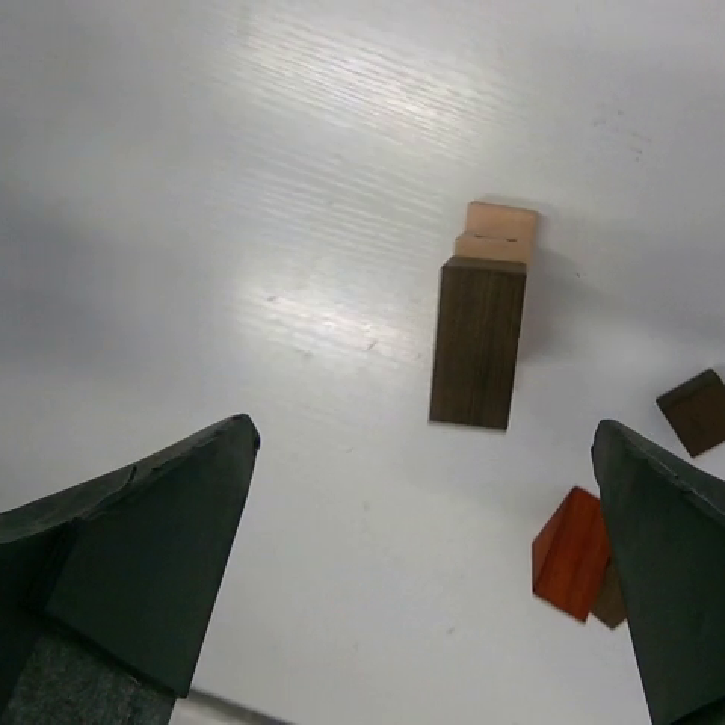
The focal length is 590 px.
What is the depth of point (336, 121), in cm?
26.8
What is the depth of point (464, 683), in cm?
34.6
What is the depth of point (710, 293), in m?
0.268
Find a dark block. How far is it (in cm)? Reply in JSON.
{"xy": [609, 603], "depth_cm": 30.1}
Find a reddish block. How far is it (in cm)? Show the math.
Pixel: (570, 553)
Opposite edges: (539, 534), (604, 567)
Span in the image = √((604 - 539)² + (567 - 534)²) = 73 px
Real span ≈ 3.4 cm
Depth = focal length · real span / span in the image = 590 · 3.4 / 73 = 27.5 cm
